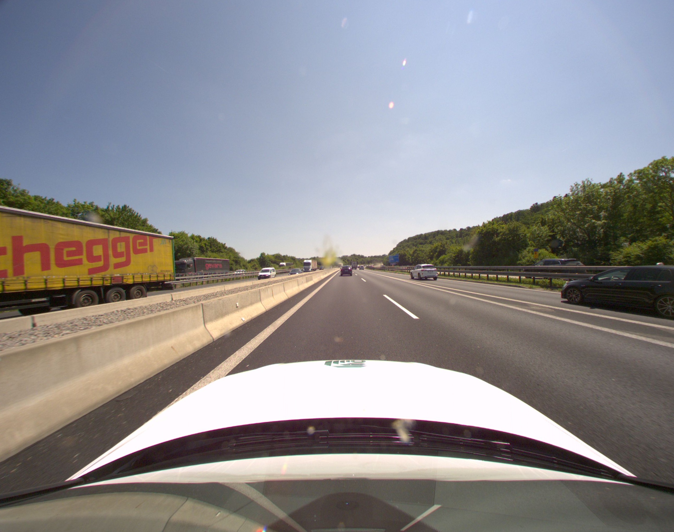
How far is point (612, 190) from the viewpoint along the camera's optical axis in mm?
42422

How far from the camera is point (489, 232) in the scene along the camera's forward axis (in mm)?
49189

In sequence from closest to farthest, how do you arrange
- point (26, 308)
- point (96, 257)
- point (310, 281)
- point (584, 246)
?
point (26, 308)
point (96, 257)
point (310, 281)
point (584, 246)

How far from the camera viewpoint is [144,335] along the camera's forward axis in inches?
146

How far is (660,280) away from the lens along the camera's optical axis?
7.40 meters

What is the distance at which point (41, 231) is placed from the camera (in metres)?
9.46

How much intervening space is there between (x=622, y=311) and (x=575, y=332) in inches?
165

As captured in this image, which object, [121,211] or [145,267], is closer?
[145,267]

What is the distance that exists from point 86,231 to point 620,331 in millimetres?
18487

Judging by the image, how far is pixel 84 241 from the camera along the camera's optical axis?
11.0 m

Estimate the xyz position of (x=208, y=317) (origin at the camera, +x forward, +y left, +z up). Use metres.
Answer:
(5.43, 2.86, -1.12)

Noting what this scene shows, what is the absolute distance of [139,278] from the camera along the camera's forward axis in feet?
45.5

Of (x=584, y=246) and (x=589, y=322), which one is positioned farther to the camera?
(x=584, y=246)

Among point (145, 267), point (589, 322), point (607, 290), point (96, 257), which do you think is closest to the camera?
point (589, 322)

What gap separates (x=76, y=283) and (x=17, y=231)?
8.71ft

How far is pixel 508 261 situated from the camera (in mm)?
43587

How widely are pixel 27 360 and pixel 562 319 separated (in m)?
10.0

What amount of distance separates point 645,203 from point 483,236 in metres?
33.3

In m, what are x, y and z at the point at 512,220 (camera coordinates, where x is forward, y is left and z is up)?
(44.07, -29.76, 7.52)

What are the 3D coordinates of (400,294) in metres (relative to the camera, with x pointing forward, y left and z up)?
(13.37, -3.12, -1.57)

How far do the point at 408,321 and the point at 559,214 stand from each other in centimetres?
6510

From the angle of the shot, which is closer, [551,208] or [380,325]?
[380,325]

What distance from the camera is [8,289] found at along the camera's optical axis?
842cm
